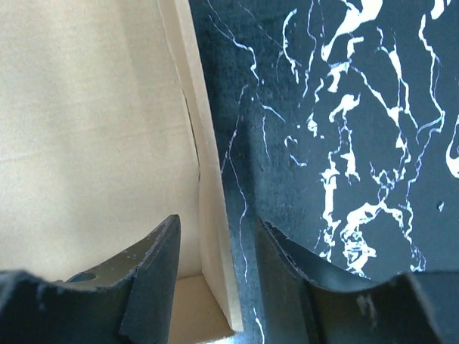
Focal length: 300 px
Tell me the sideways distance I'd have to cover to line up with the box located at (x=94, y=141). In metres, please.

0.070 meters left.

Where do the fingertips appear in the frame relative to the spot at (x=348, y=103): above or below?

Below.

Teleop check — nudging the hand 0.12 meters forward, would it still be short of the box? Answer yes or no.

no

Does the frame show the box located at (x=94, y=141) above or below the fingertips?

Above.

